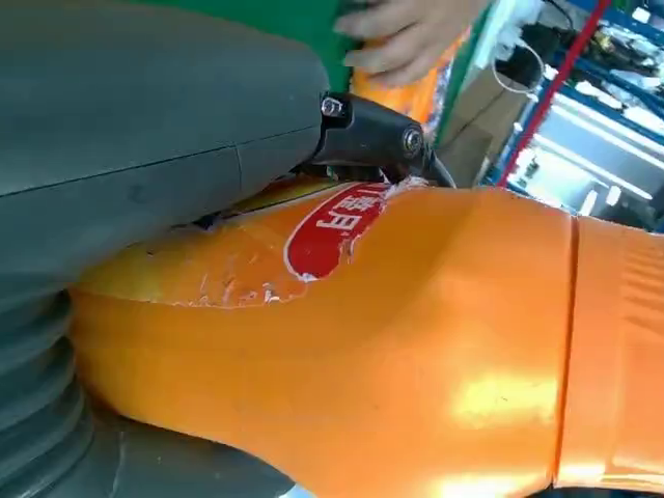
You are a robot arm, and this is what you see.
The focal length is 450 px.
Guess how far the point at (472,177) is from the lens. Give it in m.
about 0.940 metres
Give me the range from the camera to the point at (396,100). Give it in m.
about 0.441 metres
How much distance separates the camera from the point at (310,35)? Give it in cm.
about 37.4 centimetres
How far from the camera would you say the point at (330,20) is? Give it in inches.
about 15.0 inches
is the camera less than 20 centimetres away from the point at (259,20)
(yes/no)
no
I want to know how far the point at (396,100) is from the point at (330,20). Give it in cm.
about 10.1 centimetres
